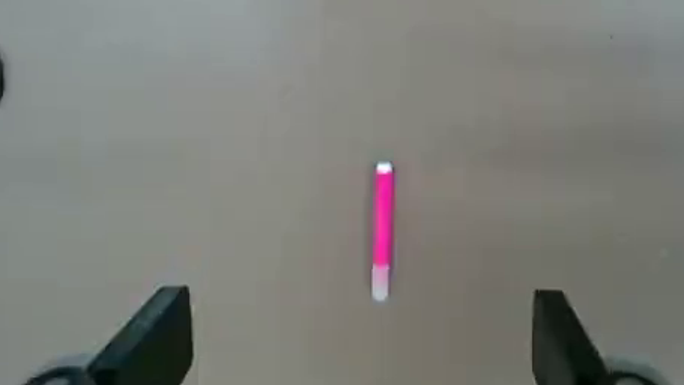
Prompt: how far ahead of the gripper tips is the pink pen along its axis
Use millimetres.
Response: 382 millimetres

